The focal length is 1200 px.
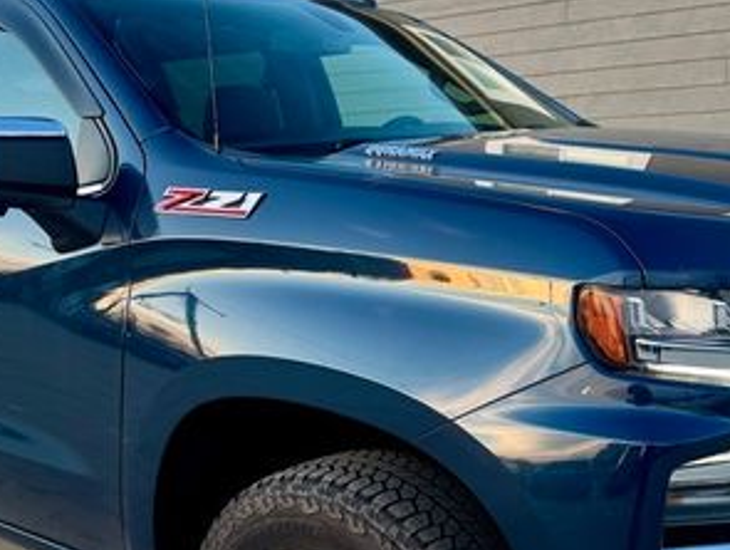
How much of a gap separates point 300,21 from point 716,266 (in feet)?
6.03

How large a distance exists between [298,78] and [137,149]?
634 mm

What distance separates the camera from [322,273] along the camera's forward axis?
7.20ft

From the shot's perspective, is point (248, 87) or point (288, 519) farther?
point (248, 87)

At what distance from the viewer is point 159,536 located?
2.58m

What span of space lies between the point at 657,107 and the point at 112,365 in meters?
6.51

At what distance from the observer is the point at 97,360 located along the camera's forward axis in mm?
2607

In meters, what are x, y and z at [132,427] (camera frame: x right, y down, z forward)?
(-0.50, 0.33, 2.54)

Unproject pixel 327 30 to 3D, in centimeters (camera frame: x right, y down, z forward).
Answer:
(-11, -69, 343)

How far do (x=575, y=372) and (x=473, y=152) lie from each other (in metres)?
0.85

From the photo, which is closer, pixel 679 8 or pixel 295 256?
pixel 295 256

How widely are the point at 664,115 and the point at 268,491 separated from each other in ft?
21.9

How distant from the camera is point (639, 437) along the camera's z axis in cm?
180

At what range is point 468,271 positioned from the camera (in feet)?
6.59

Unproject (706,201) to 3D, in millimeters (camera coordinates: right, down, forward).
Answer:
(581, -123, 2059)

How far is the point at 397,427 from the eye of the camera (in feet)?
6.74

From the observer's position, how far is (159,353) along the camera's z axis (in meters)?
2.45

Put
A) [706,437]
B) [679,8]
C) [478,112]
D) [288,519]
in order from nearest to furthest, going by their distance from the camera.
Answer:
[706,437]
[288,519]
[478,112]
[679,8]

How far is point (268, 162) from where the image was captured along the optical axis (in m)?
2.47

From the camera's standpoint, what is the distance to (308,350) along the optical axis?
2172 mm

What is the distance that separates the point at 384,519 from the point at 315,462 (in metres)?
0.26

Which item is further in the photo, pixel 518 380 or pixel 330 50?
pixel 330 50

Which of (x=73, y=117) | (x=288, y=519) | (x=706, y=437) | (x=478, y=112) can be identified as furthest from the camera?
(x=478, y=112)
